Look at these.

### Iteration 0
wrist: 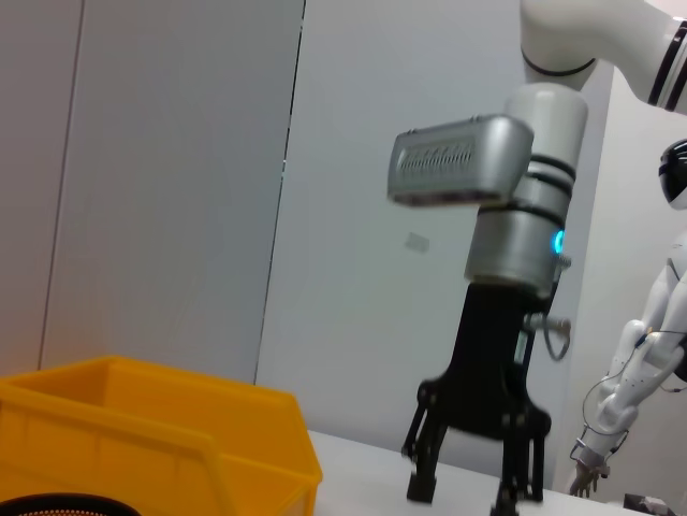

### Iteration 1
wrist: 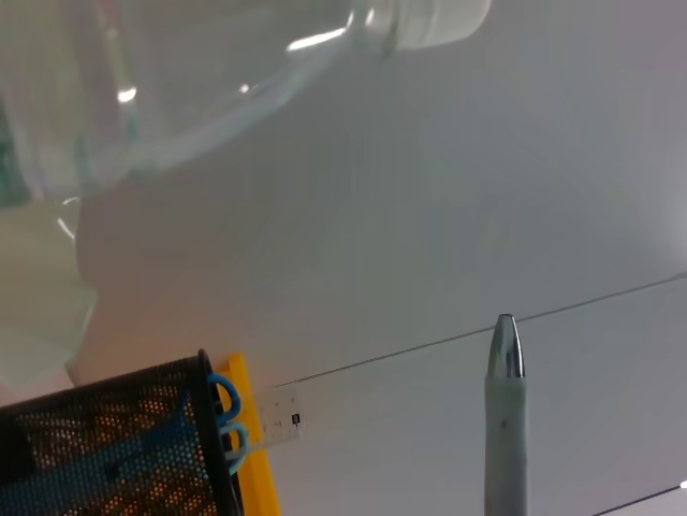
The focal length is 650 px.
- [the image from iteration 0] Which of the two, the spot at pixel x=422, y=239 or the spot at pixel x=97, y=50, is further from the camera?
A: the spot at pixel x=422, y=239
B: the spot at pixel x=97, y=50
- A
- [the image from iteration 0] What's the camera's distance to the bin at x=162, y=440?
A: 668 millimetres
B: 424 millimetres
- B
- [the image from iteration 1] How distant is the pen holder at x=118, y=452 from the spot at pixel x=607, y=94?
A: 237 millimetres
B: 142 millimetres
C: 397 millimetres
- C
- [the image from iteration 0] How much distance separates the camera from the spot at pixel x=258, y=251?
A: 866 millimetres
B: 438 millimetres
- A
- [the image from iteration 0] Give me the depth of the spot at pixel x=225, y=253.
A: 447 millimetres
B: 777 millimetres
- B
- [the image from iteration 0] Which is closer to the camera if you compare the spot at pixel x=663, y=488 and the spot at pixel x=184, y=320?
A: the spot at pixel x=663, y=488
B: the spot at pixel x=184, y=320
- B
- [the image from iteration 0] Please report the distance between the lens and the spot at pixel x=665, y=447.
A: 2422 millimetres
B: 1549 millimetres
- A
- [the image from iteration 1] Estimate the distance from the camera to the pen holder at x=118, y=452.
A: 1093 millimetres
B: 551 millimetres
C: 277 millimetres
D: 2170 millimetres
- C
